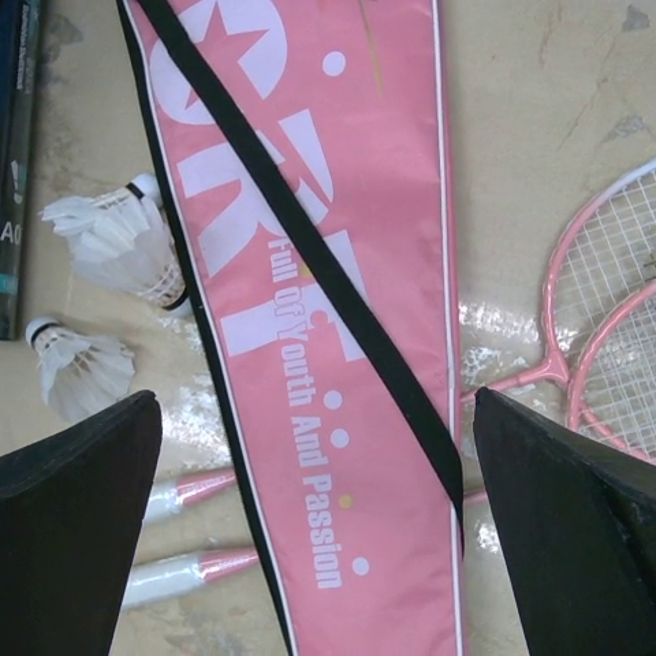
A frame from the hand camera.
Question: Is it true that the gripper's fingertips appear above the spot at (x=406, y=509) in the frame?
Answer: Yes.

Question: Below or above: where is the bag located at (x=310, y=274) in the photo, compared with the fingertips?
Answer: In the photo, the bag located at (x=310, y=274) is above the fingertips.

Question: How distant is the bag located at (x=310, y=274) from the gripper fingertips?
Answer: Distance is 21.0cm.

